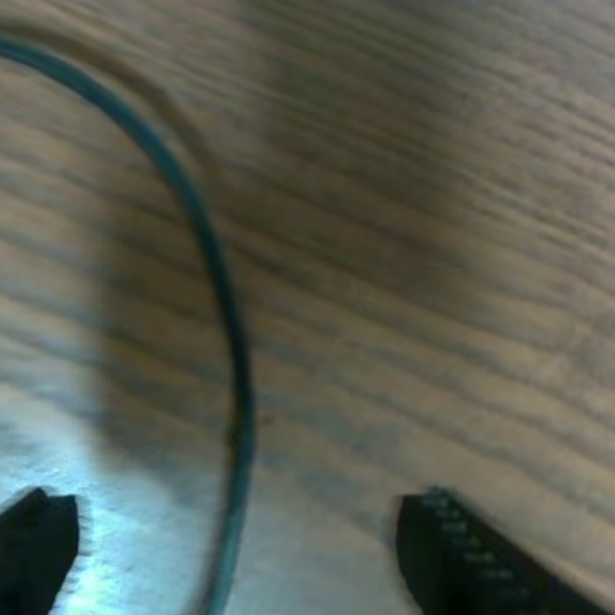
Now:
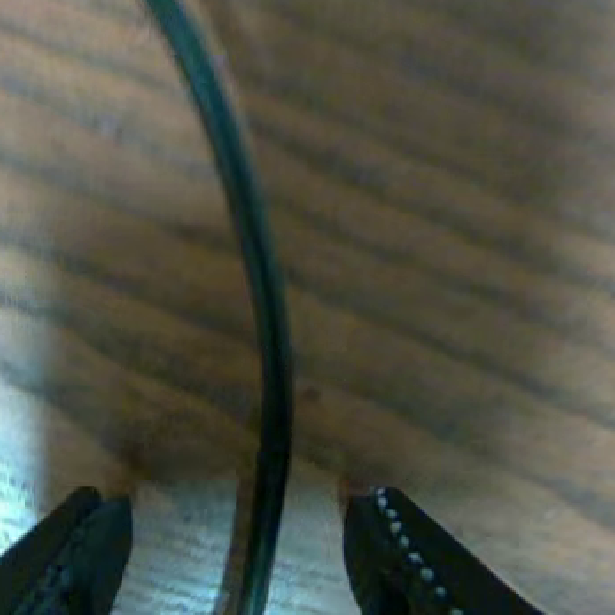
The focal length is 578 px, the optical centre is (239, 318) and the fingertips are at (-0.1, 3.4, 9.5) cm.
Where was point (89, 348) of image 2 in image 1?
[120, 388]
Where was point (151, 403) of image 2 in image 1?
[160, 425]
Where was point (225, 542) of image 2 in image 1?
[207, 523]
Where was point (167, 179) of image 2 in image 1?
[174, 278]
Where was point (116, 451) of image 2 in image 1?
[136, 457]
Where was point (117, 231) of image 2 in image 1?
[141, 311]
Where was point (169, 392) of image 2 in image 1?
[173, 419]
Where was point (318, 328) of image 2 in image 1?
[273, 376]
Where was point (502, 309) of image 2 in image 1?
[395, 365]
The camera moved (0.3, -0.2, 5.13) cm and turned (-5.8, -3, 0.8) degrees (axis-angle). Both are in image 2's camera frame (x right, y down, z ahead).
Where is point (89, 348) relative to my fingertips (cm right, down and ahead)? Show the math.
In image 1: (120, 388)
Lens distortion: small
With the camera's turn undone = (120, 388) rotated by (5.8, 3, -0.8) degrees = (153, 330)
Parallax in x = 153 - 89 = 64 px
Pixels from centre = 153 - 239 = -86 px
Depth = (focal length · move right - pixels from centre · move ahead) / parallax = (578 · 0.3 - (-86) · 5.13) / 64 = (173.4 - (-441.18)) / 64 = 614.58 / 64 = 9.6 cm
Right of the camera = (x - centre x) · depth / focal length = (89 - 239) · 9.6 / 578 = -2.5 cm
Down from the camera = (y - centre y) · depth / focal length = (348 - 318) · 9.6 / 578 = 0.5 cm
From the fingertips = (right, down, depth) - fingertips = (-2.5, 0.5, 9.6) - (-0.1, 3.4, 9.5) = (-2.4, -2.9, 0.1) cm
Between the fingers? no
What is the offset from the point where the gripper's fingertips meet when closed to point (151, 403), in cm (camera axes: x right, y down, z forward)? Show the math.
In image 1: (160, 425)
Lens distortion: small
With the camera's turn undone = (160, 425) rotated by (5.8, 3, -0.8) degrees = (193, 366)
Parallax in x = 193 - 151 = 42 px
Pixels from centre = 193 - 239 = -46 px
Depth = (focal length · move right - pixels from centre · move ahead) / parallax = (578 · 0.3 - (-46) · 5.13) / 42 = (173.4 - (-235.98)) / 42 = 409.38 / 42 = 9.7 cm
Right of the camera = (x - centre x) · depth / focal length = (151 - 239) · 9.7 / 578 = -1.5 cm
Down from the camera = (y - centre y) · depth / focal length = (403 - 318) · 9.7 / 578 = 1.4 cm
From the fingertips = (right, down, depth) - fingertips = (-1.5, 1.4, 9.7) - (-0.1, 3.4, 9.5) = (-1.4, -2.0, 0.2) cm
Between the fingers? maybe
